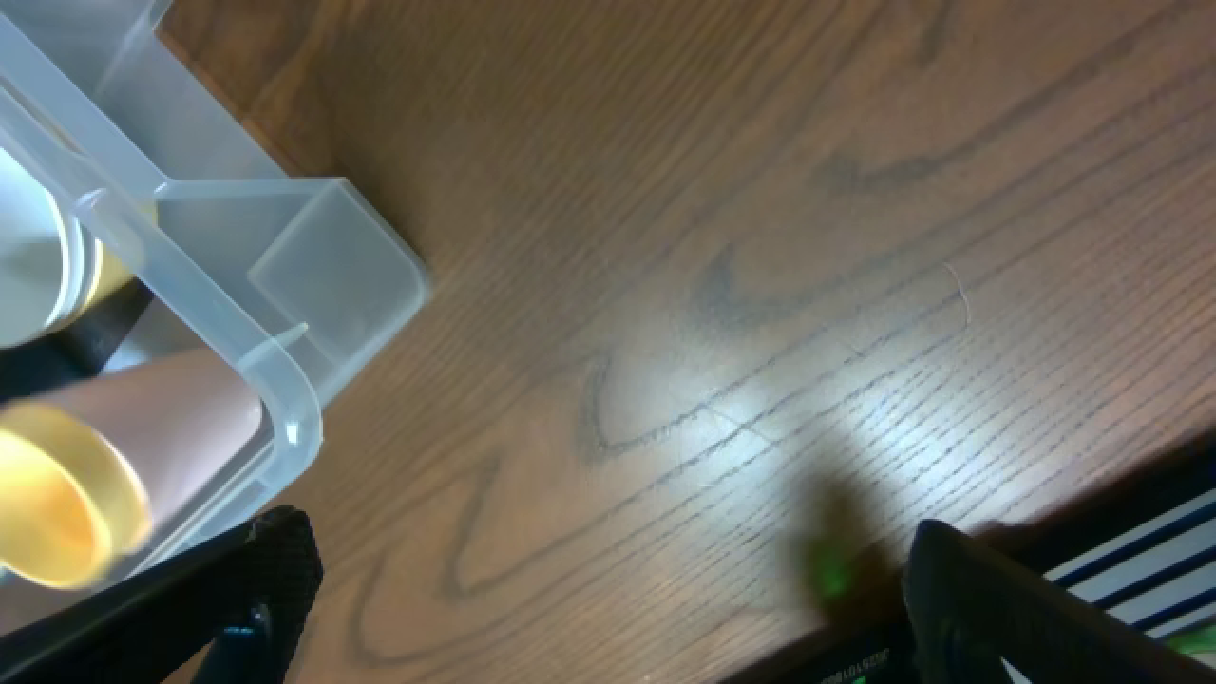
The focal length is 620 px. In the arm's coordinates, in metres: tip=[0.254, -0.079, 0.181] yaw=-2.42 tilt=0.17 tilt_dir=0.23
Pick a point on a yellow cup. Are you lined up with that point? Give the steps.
Yellow cup: pixel (73, 496)
Spot straight below the gripper: (668, 270)
Error right in the picture ≈ -0.209 m
Error up in the picture ≈ -0.065 m
Picture right, in the arm's axes = (cos(yaw), sin(yaw)) = (cos(-2.42), sin(-2.42)) = (-0.751, -0.661)
Picture up, in the arm's axes = (-sin(yaw), cos(yaw)) = (0.661, -0.751)
Move = error right × picture right + error up × picture up = -0.209 × (-0.751, -0.661) + (-0.065) × (0.661, -0.751) = (0.114, 0.187) m
Goal = tip + move = (0.254, -0.079) + (0.114, 0.187) = (0.368, 0.108) m
Distance to move = √(0.114² + 0.187²) = 0.219 m
Lined up (within 0.02 m)? 0.219 ≥ 0.02, so no
